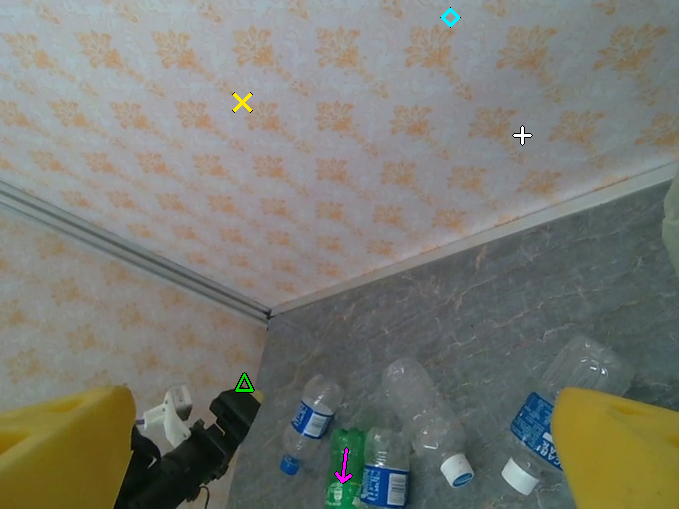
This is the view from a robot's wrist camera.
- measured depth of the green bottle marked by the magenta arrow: 53.7 cm
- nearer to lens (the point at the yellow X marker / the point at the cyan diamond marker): the point at the cyan diamond marker
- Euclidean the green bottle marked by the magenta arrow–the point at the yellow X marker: 50.3 cm
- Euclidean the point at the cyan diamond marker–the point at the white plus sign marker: 17.4 cm
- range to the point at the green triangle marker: 96.5 cm
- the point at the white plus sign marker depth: 49.6 cm
